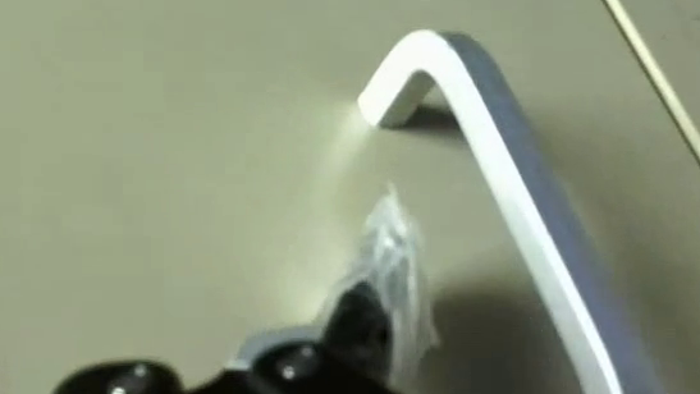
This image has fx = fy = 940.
- 3D dist the surface at column 241, row 188 to the surface at column 532, row 155: 5.2 cm
- 3D dist the surface at column 311, row 302 to the surface at column 305, row 114: 4.3 cm
- the surface at column 333, row 132 vs the surface at column 311, row 302 farther: The surface at column 333, row 132
- Euclidean distance the surface at column 325, row 178 to the surface at column 538, row 59: 8.3 cm
